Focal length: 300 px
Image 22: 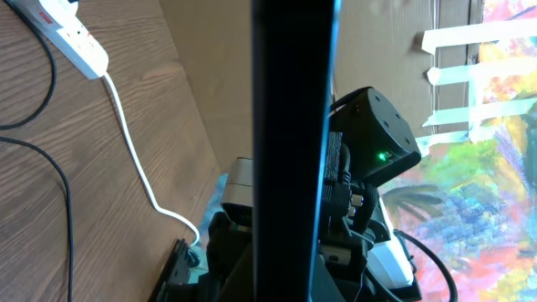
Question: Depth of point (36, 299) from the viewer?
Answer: 15 inches

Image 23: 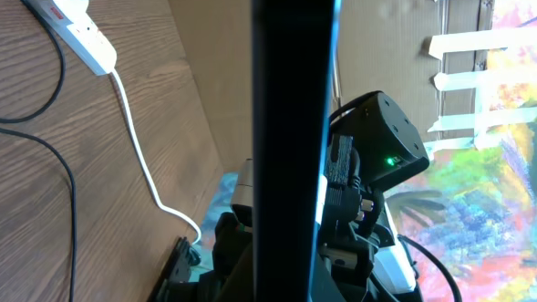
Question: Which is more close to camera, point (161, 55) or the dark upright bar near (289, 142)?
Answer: the dark upright bar near (289, 142)

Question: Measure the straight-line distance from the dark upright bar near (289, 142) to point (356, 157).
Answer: 7 inches

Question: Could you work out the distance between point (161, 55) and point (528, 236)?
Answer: 55 inches

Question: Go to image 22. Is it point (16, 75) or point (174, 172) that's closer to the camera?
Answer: point (16, 75)

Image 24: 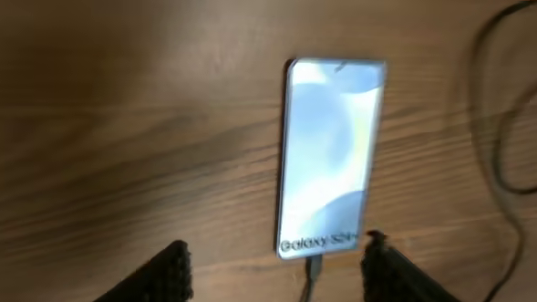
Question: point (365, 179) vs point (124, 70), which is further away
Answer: point (365, 179)

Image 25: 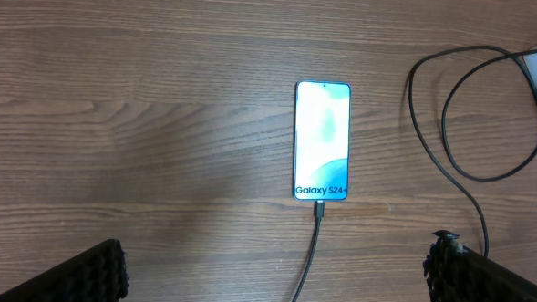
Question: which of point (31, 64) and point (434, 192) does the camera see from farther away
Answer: point (434, 192)

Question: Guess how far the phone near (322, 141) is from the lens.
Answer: 16 inches

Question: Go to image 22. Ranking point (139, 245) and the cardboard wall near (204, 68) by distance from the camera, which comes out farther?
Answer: the cardboard wall near (204, 68)

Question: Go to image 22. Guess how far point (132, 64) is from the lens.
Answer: 26 inches

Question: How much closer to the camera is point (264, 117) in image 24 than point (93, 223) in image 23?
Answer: 10 inches

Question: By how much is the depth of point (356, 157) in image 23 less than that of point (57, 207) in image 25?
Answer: 5 inches

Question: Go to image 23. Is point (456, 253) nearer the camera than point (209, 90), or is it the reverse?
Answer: point (209, 90)

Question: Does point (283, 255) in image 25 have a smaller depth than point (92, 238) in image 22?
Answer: yes

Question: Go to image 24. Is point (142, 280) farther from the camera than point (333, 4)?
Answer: no

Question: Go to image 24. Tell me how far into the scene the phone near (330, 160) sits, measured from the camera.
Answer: 9 inches

